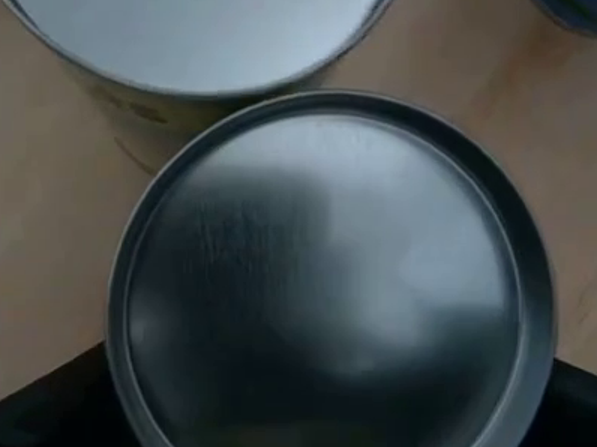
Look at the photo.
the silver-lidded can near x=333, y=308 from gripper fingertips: 0.039 metres
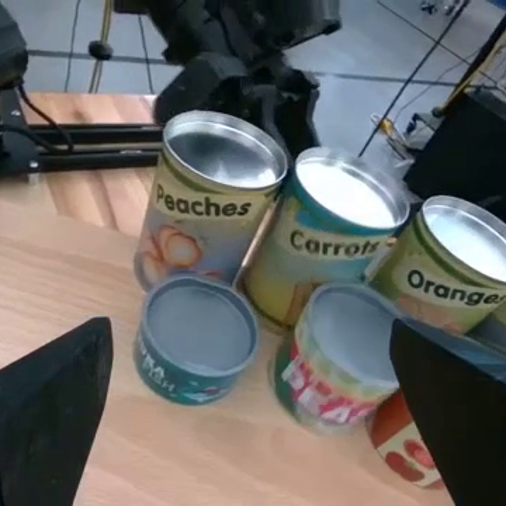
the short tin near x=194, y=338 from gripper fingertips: 0.129 metres
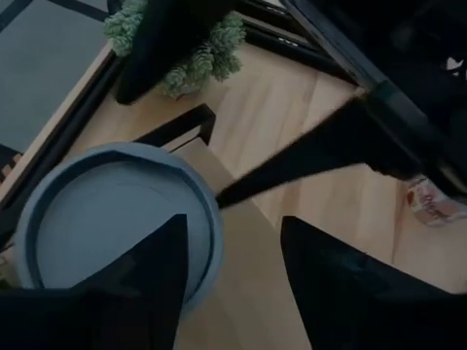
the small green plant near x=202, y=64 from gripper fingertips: 0.238 metres
